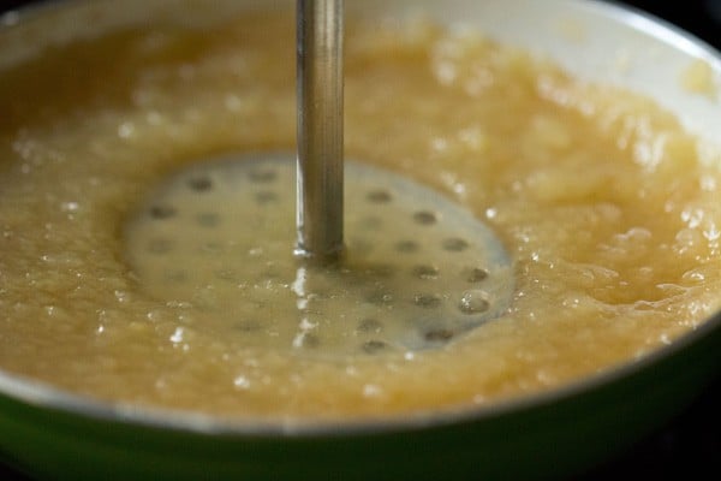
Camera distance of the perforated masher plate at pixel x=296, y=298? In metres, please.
About 0.366 metres
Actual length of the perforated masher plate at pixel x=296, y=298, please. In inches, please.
About 3.6 inches
